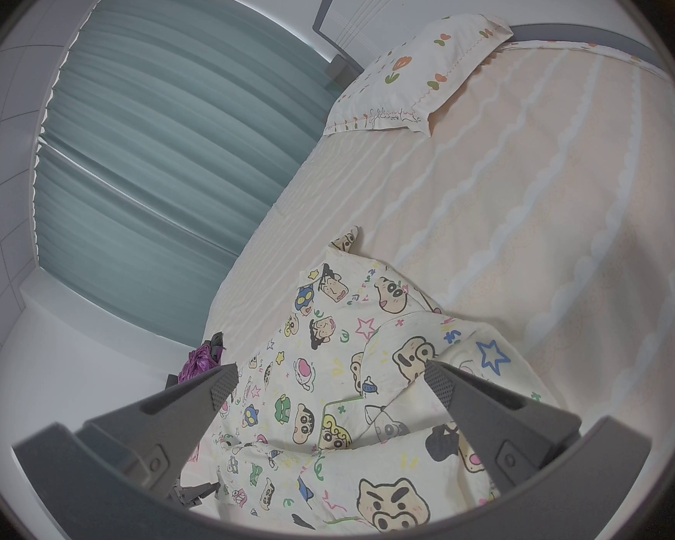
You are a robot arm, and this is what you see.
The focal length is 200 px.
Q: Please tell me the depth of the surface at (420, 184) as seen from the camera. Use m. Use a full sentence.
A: From where the picture was taken, the surface at (420, 184) is about 0.252 m away.
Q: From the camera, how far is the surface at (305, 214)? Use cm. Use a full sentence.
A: The estimated depth of the surface at (305, 214) from the camera is 57.1 cm.
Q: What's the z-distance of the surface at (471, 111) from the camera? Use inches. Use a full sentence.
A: From the lens, the surface at (471, 111) is about 8.8 in away.
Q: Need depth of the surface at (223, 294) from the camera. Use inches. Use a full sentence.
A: In camera coordinates, the surface at (223, 294) has a depth of 46.4 in.
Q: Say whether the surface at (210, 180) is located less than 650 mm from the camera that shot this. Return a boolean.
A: False
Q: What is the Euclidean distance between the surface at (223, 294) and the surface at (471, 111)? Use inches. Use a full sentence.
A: The estimated distance from the surface at (471, 111) to the surface at (223, 294) is 55.8 in.
